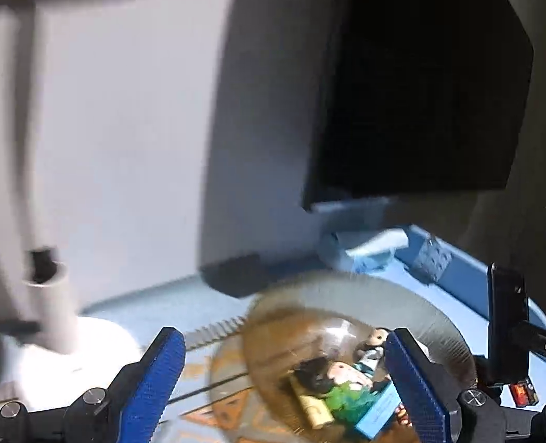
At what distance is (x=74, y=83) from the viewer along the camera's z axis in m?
0.26

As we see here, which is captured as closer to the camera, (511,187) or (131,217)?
(131,217)

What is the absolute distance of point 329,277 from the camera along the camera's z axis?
1.369 feet

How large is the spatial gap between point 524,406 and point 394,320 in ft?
0.83

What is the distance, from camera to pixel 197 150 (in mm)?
378

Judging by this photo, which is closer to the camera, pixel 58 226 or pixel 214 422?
pixel 214 422

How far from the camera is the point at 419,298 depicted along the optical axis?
387mm

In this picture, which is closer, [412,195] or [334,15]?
[334,15]

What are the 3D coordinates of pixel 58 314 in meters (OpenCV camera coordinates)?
(-0.222, 0.091, 0.265)

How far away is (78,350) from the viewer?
29.2 centimetres

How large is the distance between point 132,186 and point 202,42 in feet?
0.60

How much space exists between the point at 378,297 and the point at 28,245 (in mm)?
429

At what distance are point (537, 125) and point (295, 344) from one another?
1.93 metres

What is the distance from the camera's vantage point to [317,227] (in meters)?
0.57

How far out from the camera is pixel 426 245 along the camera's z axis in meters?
0.57

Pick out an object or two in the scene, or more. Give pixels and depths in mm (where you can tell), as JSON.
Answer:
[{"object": "ribbed glass bowl", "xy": [437, 311]}, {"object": "white desk lamp", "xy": [46, 305], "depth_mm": 254}]

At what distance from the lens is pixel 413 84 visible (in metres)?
0.39

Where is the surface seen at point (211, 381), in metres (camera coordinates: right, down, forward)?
(-0.069, 0.175, 0.316)
